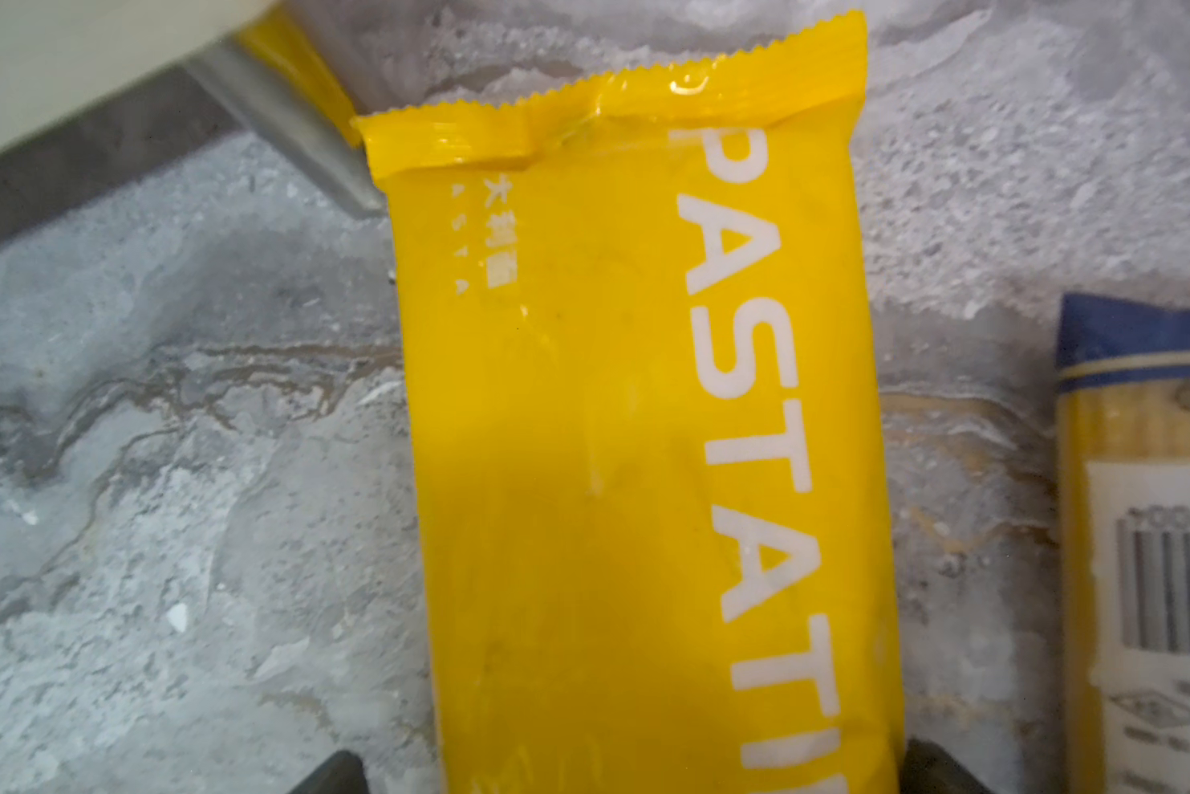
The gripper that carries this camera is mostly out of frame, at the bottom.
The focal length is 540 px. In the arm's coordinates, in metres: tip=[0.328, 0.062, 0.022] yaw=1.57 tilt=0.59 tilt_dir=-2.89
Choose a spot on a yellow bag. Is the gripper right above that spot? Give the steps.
Yellow bag: pixel (637, 312)
Where the gripper would land: (617, 779)
Offset right in the image ≈ 0.006 m
Offset up in the image ≈ 0.073 m
Image right, in the arm's axes = (cos(yaw), sin(yaw)) = (cos(1.57), sin(1.57)) = (0.001, 1.000)
Image up, in the arm's axes = (-sin(yaw), cos(yaw)) = (-1.000, 0.001)
Move = offset right × image right + offset up × image up = 0.006 × (0.001, 1.000) + 0.073 × (-1.000, 0.001) = (-0.073, 0.006) m
Target = tip + move = (0.328, 0.062) + (-0.073, 0.006) = (0.255, 0.068) m
Distance to move = √((-0.073)² + 0.006²) = 0.073 m
Lined up (within 0.02 m)? 0.073 ≥ 0.02, so no
